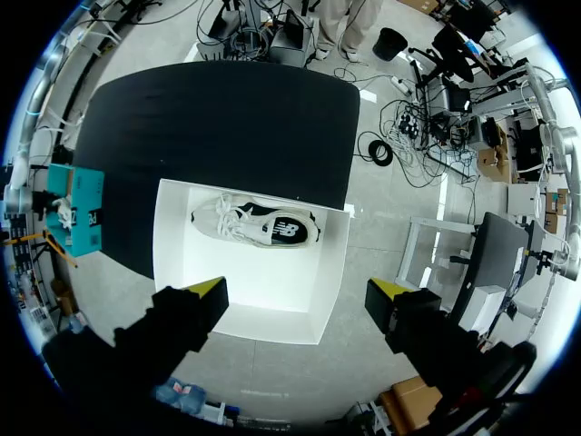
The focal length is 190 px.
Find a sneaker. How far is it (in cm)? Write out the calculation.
Location: (237, 218)
Opposite edges: (251, 244), (259, 204)
Span in pixels = sqrt((259 - 251)^2 + (244 - 204)^2) = 41 px
Real span ≈ 8.6 cm
Distance = focal length * real span / span in pixels = 190 * 8.6 / 41 = 39.9 cm
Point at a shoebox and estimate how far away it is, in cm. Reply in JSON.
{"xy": [283, 290], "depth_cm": 48.1}
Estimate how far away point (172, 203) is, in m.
0.367
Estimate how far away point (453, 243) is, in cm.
138.3
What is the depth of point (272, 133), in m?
0.454
